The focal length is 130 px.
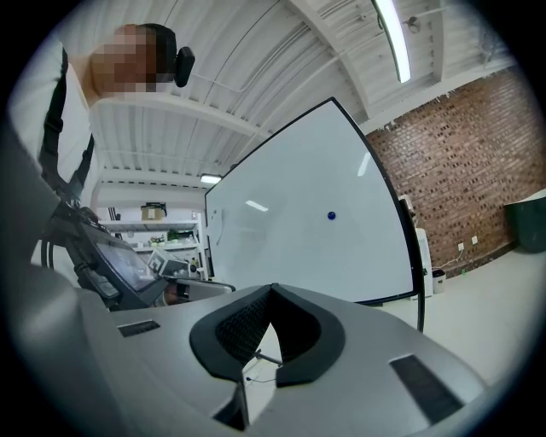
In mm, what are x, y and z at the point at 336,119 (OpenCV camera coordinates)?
(288, -444, 462)

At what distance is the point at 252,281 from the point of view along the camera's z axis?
687 mm

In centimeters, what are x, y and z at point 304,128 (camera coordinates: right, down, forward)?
(16.1, -44.3, 55.7)

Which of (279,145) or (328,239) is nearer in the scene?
(328,239)

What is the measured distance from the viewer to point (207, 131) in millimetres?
1579

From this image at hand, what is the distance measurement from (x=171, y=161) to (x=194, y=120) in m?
0.970

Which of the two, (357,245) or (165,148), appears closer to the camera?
(357,245)

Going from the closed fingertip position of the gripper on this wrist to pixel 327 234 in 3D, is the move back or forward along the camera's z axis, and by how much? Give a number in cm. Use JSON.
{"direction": "forward", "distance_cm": 36.9}

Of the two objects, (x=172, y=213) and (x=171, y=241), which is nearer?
(x=171, y=241)

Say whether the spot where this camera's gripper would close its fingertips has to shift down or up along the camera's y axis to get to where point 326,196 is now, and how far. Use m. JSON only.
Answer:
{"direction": "up", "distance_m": 0.135}

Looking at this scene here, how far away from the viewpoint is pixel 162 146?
1490 millimetres

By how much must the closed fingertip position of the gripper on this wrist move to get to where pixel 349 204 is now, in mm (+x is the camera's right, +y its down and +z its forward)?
(290, -100, 327)

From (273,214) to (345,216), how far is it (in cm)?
33.2

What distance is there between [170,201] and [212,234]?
7.754ft

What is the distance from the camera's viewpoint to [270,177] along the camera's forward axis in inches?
26.01

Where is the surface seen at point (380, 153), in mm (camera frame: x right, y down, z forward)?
(1799, -1066, 1633)

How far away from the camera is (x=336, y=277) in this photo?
1.434 ft

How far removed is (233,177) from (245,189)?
0.575 ft

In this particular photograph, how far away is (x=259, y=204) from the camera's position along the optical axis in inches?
27.27

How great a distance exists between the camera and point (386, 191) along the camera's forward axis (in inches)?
14.02

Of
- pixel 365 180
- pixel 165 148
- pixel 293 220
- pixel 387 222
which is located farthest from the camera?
pixel 165 148

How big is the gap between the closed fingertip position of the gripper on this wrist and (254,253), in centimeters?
61.0

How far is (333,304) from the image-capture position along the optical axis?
0.222 ft

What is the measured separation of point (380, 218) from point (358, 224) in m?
0.078

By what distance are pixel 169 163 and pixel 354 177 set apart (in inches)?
108.39

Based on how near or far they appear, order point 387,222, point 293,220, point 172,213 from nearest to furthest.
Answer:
point 387,222
point 293,220
point 172,213

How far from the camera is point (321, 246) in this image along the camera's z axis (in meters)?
0.485
